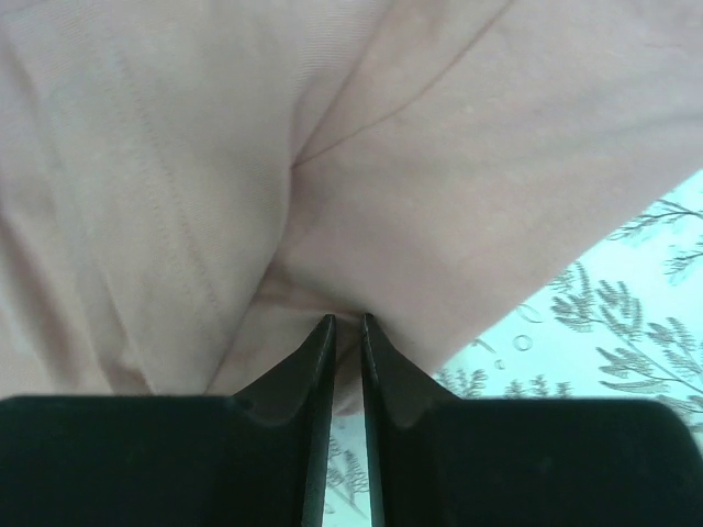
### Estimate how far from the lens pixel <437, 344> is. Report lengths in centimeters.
15.4 cm

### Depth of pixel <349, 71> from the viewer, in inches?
5.2 in

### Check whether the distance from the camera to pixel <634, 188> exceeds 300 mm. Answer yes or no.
no

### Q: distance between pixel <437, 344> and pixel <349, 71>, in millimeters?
95 mm

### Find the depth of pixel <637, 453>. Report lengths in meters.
0.031 m

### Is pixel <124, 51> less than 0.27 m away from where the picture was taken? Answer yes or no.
yes

